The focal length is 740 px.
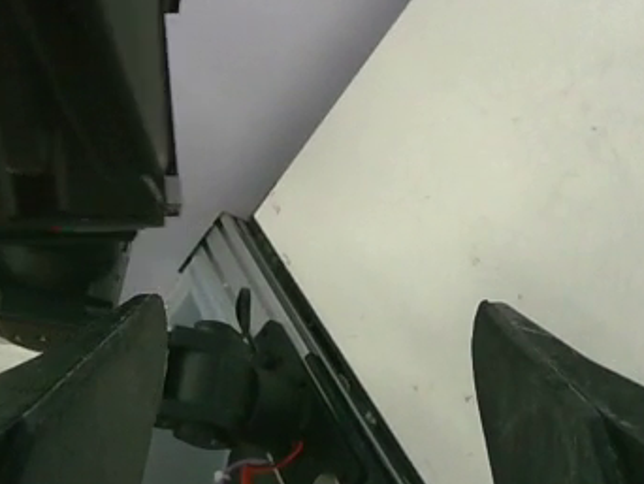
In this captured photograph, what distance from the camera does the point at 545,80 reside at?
58.3 cm

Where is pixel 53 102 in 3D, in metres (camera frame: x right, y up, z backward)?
(-0.048, 0.025, -0.133)

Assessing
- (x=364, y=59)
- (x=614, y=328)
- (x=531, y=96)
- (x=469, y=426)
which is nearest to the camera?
(x=614, y=328)

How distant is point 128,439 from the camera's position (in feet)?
0.414

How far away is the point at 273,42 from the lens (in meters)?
0.772

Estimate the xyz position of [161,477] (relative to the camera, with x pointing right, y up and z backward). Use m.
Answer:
(-0.162, -0.237, -0.754)

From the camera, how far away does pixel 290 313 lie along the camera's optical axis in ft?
2.302

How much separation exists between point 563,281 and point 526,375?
41.5cm

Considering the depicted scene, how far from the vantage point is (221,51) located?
29.70 inches

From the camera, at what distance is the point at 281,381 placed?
617mm

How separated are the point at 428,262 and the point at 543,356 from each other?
495 mm

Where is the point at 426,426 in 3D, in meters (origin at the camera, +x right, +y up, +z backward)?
(0.077, -0.135, -0.546)

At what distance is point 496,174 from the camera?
584 millimetres

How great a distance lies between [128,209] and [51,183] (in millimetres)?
22

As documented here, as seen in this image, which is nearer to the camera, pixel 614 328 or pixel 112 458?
pixel 112 458

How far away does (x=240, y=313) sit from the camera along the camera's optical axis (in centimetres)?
67.2

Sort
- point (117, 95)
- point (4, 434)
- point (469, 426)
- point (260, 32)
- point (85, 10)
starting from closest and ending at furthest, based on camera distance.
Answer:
1. point (4, 434)
2. point (85, 10)
3. point (117, 95)
4. point (469, 426)
5. point (260, 32)

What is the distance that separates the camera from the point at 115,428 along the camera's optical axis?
118mm

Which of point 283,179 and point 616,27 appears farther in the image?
point 283,179

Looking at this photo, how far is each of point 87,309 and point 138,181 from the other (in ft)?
0.575

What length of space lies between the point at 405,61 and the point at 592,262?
0.314 meters

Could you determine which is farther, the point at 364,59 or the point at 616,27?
the point at 364,59

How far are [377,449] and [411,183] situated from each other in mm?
229
